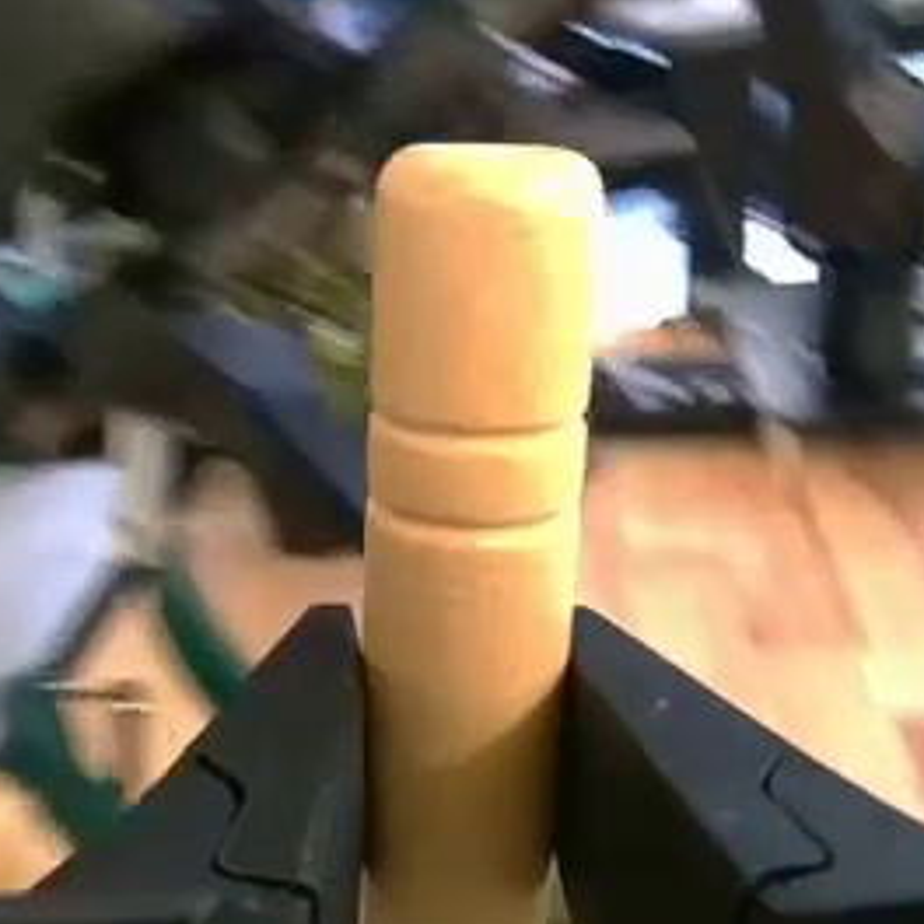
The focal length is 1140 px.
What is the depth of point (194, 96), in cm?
22.4
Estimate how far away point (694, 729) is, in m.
0.08
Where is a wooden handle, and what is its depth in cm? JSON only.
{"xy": [488, 208], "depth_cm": 7.9}
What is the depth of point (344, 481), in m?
0.24
